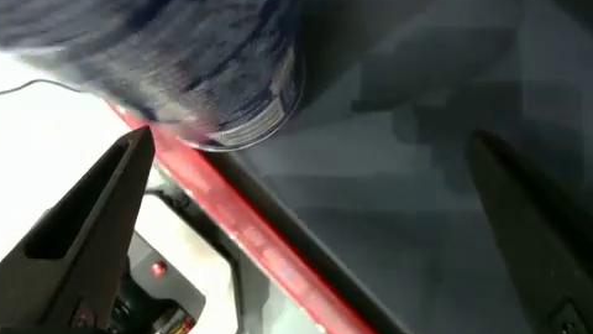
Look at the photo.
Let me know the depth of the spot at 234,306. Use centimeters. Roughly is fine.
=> approximately 89 cm
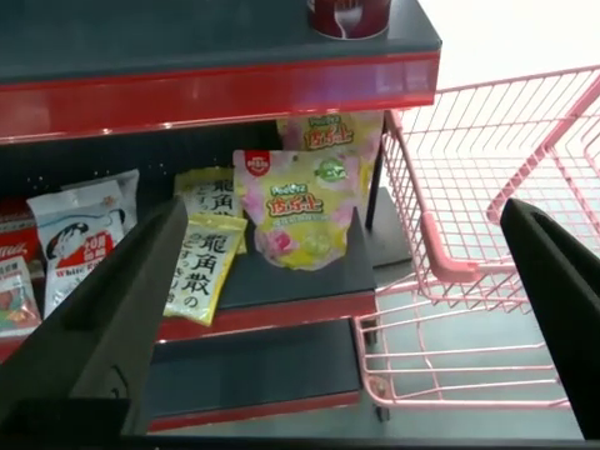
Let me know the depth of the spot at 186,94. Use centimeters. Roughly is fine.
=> approximately 31 cm
